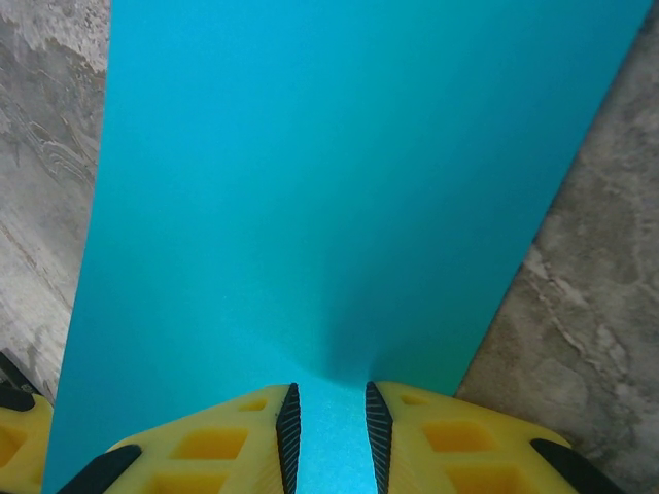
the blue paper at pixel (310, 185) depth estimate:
8.0 cm
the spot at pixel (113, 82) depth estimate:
10.6 cm
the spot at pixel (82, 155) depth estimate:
13.6 cm
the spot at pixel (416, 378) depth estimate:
8.3 cm
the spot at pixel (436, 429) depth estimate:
7.1 cm
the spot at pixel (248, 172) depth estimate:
8.9 cm
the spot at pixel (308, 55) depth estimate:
7.0 cm
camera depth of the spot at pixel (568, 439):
6.8 cm
